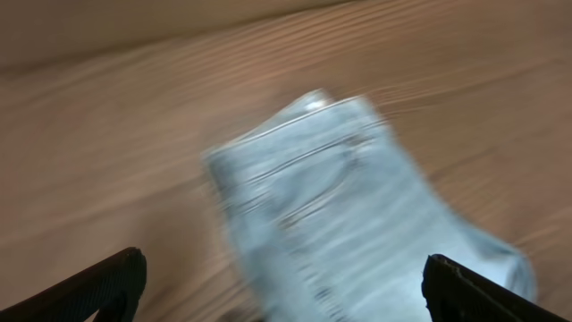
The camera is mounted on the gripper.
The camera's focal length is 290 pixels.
Note to self: check how much farther the surface at (491, 101) is from the camera than the surface at (189, 55).
A) 8.0 cm
B) 16.2 cm
C) 32.8 cm
Answer: A
farther from camera: the surface at (430, 69) than the surface at (111, 243)?
A) No
B) Yes
Answer: B
is the surface at (222, 103) more distant from the lens than the surface at (500, 164)
A) Yes
B) No
Answer: B
Tell me the distance from the viewpoint to the surface at (29, 64).
A) 54.5 cm
B) 15.0 cm
C) 28.6 cm
D) 7.9 cm
Answer: C
